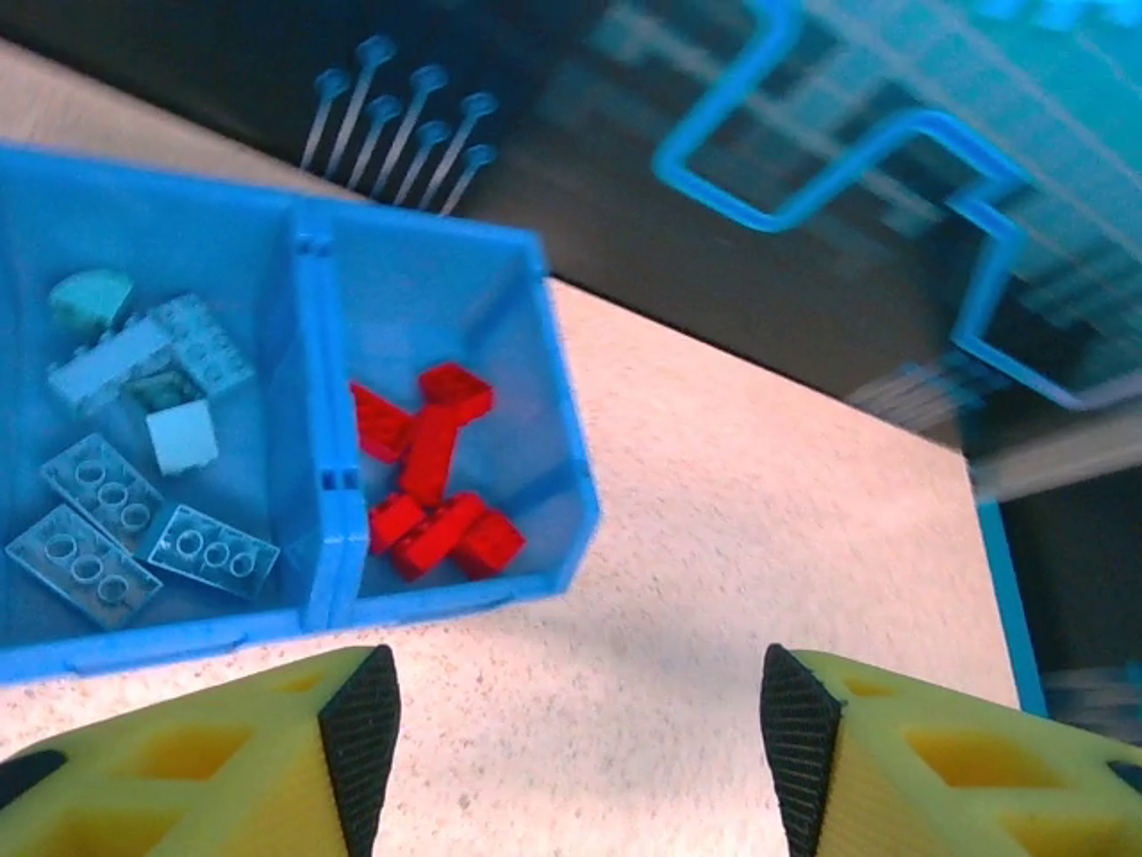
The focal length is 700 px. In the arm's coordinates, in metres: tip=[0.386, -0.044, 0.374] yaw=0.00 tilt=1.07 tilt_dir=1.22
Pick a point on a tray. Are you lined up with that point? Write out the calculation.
Tray: at (179, 636)
Going straight down, the gripper lands at: (222, 761)
Gap right in the picture ≈ -0.038 m
Gap up in the picture ≈ 0.052 m
Picture right, in the arm's axes = (cos(yaw), sin(yaw)) = (cos(0.00), sin(0.00)) = (1.000, 0.000)
Picture up, in the arm's axes = (-sin(yaw), cos(yaw)) = (0.000, 1.000)
Move = gap right * picture right + gap up * picture up = -0.038 * (1.000, 0.000) + 0.052 * (0.000, 1.000) = (-0.038, 0.052) m
Target = tip + move = (0.386, -0.044) + (-0.038, 0.052) = (0.348, 0.008) m
Distance to move = sqrt((-0.038)^2 + 0.052^2) = 0.064 m
Lined up (within 0.02 m)? 0.064 >= 0.02, so no
